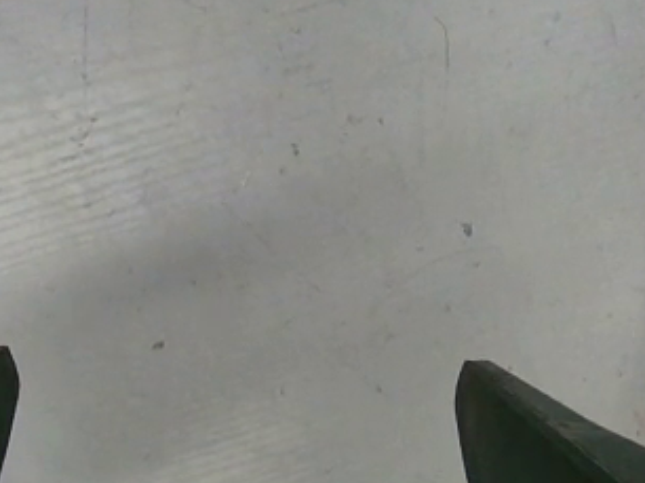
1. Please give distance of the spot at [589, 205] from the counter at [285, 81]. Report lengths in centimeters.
12.7 centimeters.
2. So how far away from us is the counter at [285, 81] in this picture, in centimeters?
29.8 centimeters.
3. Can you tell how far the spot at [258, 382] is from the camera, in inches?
11.8 inches.
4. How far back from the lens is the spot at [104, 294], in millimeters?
285 millimeters.
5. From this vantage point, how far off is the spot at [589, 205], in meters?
0.328 meters.
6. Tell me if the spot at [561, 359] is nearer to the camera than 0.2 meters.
Nope.
